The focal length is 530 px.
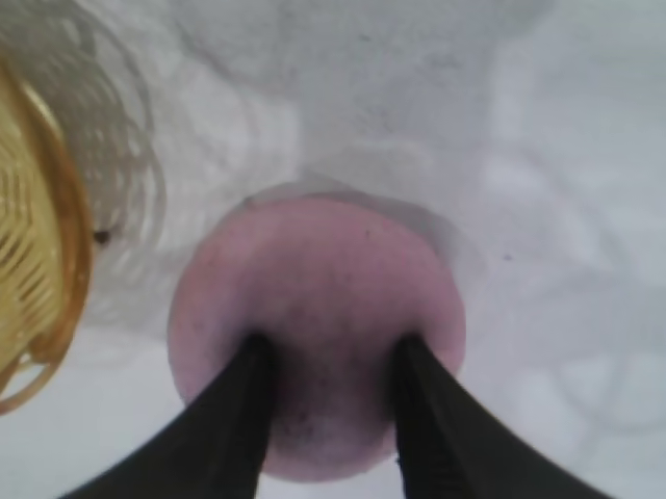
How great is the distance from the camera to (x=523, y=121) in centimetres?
12.6

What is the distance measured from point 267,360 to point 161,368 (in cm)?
5.7

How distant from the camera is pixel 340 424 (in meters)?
0.114

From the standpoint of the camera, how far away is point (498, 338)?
0.144m

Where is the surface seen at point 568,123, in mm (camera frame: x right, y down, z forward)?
(54, -27, 125)

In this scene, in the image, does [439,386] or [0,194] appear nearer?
[439,386]

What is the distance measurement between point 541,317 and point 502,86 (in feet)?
0.200

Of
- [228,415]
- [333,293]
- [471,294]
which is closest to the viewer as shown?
[228,415]

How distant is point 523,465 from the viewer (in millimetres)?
74

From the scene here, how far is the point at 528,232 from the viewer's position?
13.4 centimetres

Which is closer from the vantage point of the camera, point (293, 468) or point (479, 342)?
point (293, 468)

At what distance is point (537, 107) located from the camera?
0.410 ft

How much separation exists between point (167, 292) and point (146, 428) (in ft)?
0.154

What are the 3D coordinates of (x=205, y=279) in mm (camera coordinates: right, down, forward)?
(-30, 9, 122)

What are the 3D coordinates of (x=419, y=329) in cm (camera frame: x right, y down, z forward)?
(1.9, 2.0, 11.8)

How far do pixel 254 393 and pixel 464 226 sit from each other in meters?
0.067

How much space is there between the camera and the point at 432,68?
0.124 metres

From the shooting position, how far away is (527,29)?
0.394 feet

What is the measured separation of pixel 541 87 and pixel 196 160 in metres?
0.085

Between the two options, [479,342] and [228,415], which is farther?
[479,342]

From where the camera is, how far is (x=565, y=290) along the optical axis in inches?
5.46

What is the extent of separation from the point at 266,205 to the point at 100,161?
0.044 m

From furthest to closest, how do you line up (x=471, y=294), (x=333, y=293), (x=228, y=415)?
(x=471, y=294) > (x=333, y=293) > (x=228, y=415)
